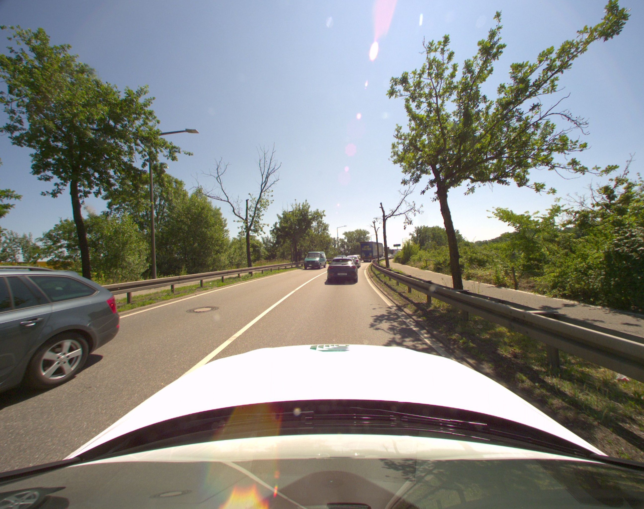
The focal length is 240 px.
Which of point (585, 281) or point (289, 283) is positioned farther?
point (289, 283)

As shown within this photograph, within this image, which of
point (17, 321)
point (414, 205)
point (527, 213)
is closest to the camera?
point (17, 321)

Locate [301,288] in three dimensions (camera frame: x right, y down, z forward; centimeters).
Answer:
(-119, 164, 1144)

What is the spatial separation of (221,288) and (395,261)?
26259mm

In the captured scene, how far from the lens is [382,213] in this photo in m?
18.3

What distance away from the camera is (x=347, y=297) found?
28.7 feet

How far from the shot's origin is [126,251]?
15968mm

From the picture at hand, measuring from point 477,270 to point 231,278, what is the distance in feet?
47.2

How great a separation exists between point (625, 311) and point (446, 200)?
4326mm

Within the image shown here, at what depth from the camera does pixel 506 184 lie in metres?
7.10

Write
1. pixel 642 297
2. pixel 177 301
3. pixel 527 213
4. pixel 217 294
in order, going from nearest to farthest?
pixel 642 297, pixel 177 301, pixel 217 294, pixel 527 213

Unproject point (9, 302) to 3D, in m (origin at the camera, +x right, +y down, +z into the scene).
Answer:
(-3.99, 0.62, 3.04)

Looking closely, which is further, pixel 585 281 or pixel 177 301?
pixel 177 301

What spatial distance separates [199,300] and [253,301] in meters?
2.05

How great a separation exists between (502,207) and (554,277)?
5.88 meters

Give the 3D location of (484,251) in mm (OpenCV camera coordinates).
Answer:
(8906, -95, 13554)

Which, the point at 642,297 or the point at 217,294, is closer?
the point at 642,297

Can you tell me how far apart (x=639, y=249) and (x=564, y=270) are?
1.54m

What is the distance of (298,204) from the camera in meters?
31.7

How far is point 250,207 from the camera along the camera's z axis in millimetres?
18518

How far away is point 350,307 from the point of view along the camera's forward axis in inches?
283

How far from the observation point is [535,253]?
31.0ft

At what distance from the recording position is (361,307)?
7.12 metres
